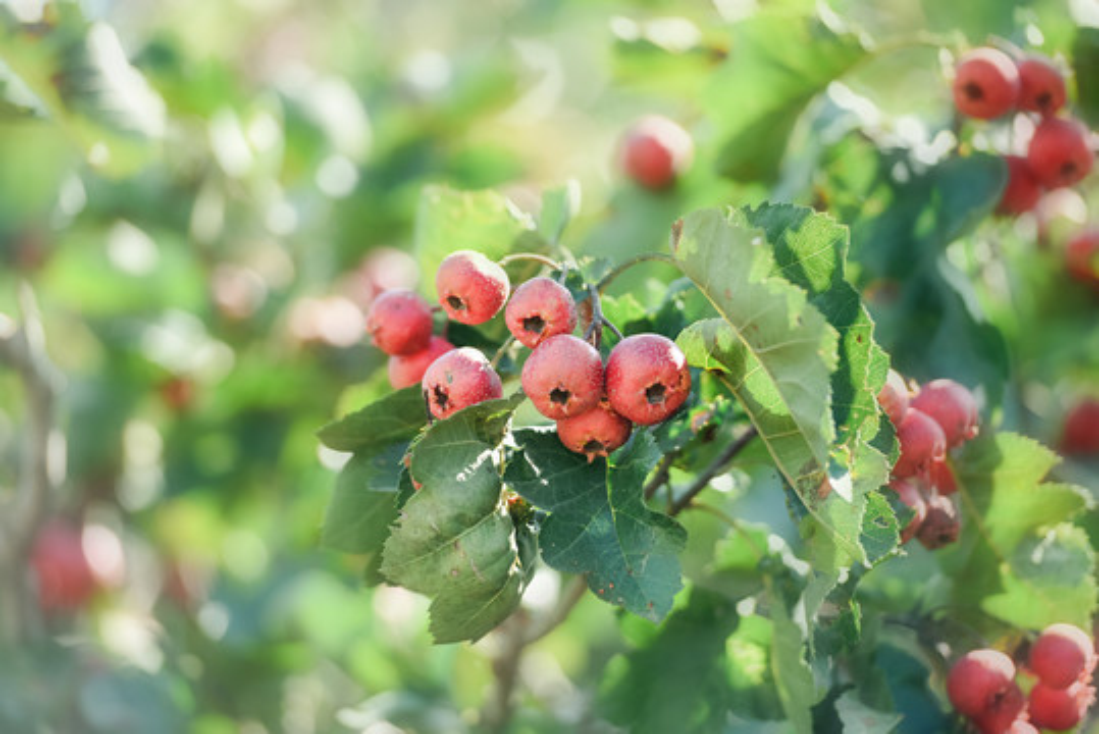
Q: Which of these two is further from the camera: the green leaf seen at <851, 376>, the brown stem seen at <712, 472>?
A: The brown stem.
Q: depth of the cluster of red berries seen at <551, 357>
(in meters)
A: About 0.339 meters.
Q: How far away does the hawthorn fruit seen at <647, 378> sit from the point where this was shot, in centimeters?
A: About 33.9 centimeters.
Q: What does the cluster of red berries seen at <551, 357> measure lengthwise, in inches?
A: About 2.6 inches.
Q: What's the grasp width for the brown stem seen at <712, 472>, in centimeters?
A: About 0.3 centimeters.
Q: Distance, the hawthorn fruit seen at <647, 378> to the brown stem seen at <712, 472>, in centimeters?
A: About 6.3 centimeters.
